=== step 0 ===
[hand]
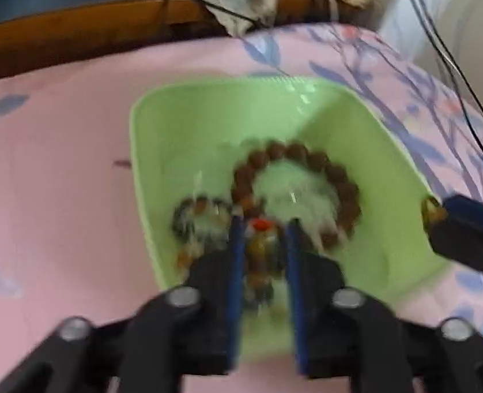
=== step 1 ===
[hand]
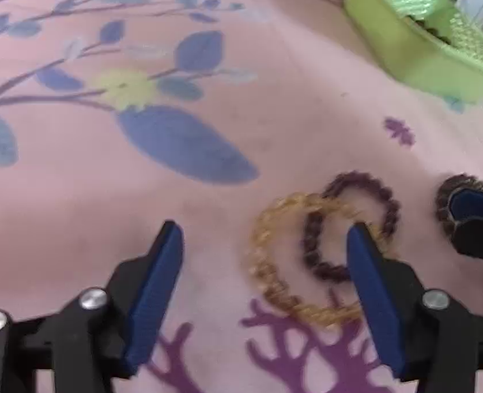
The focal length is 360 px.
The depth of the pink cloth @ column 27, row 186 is 12.5 centimetres.
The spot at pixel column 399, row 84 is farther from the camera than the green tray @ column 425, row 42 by 4.6 centimetres.
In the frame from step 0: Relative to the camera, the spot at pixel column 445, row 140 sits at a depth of 33.8 centimetres.
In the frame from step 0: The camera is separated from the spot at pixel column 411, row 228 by 21.8 centimetres.
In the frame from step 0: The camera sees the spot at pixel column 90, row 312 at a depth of 17.9 centimetres.
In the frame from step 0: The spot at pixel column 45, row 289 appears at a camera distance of 17.9 centimetres.
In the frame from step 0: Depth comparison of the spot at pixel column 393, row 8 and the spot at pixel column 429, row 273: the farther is the spot at pixel column 393, row 8.
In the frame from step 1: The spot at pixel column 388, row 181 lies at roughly 19.0 centimetres from the camera.
